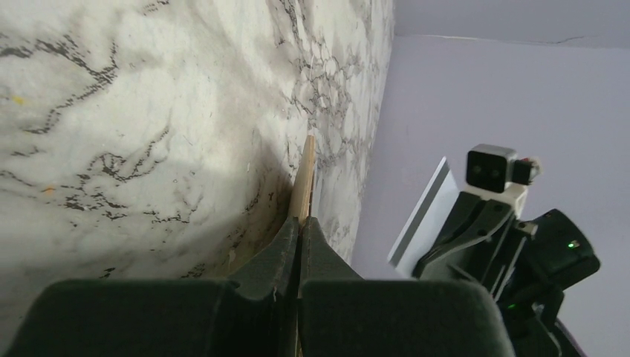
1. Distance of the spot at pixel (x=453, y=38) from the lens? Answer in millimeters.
Roughly 823 millimeters
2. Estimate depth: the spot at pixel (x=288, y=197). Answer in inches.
Roughly 8.7 inches
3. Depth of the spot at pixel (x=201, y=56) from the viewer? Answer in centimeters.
Roughly 10.6 centimeters
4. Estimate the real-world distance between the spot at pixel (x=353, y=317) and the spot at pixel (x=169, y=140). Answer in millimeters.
Roughly 87 millimeters
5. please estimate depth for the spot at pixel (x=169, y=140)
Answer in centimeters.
Roughly 9.8 centimeters
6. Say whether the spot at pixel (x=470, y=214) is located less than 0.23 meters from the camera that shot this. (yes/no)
No
